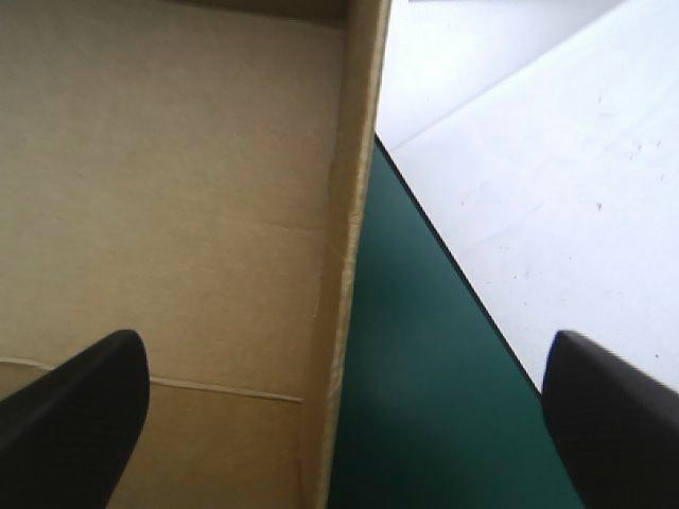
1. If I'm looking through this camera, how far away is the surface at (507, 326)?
About 340 millimetres
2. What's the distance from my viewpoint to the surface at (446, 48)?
About 341 millimetres
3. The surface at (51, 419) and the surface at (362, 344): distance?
About 186 millimetres
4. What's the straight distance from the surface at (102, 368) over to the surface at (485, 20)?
About 321 millimetres
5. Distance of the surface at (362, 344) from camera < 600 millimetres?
Yes
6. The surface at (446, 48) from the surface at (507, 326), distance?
About 184 millimetres
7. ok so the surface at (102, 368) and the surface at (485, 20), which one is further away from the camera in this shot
The surface at (485, 20)
